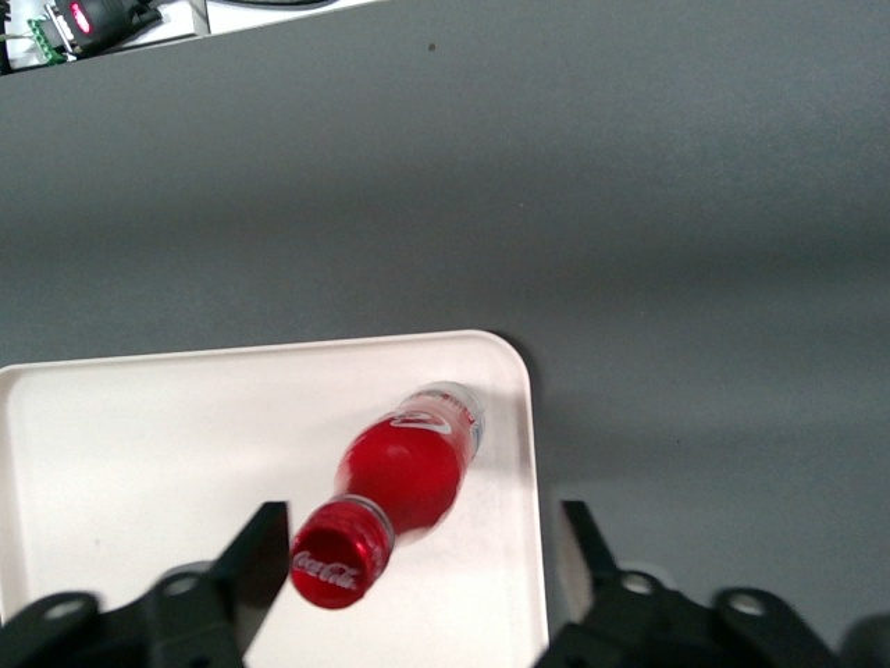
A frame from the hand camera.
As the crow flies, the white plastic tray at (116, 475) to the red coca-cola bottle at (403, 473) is 27.0 cm.
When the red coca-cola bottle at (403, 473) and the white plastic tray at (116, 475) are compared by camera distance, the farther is the white plastic tray.
